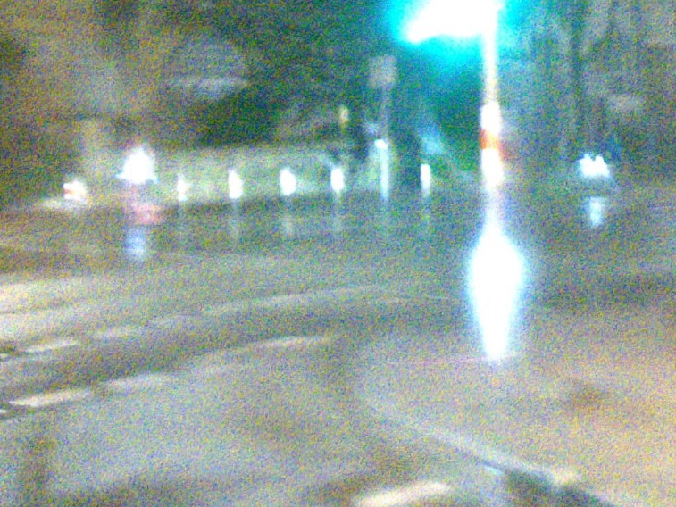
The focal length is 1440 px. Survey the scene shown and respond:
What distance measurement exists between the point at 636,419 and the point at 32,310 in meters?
7.57

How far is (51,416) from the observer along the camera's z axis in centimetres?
847

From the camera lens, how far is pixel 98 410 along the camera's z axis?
8774 millimetres

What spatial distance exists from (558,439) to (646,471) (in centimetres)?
80

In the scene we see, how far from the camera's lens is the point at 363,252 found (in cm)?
1991

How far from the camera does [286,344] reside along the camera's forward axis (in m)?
11.2

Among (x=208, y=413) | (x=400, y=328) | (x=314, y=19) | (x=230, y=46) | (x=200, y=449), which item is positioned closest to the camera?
(x=200, y=449)

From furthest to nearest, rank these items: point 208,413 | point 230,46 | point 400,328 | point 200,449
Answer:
1. point 230,46
2. point 400,328
3. point 208,413
4. point 200,449

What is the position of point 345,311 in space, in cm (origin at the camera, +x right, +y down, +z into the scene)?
(7, 52, 1374)

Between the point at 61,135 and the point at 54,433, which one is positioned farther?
the point at 61,135

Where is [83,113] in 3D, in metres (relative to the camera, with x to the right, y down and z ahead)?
(-7.36, -3.85, 41.74)

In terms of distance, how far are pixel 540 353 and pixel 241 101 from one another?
31.4 m

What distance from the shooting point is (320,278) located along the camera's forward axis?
1683 cm

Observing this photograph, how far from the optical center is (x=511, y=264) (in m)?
10.2

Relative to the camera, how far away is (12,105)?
3456cm

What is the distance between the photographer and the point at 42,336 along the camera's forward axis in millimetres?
11962

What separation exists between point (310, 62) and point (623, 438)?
40170 millimetres

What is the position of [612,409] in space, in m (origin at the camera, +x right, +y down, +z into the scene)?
(1.55, 0.83, 8.17)

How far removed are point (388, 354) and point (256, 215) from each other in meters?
22.7

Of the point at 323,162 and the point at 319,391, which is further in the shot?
the point at 323,162

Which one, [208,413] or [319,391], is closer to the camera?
[208,413]

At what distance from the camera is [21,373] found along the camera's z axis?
10129 mm

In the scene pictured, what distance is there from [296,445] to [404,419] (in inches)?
35.3
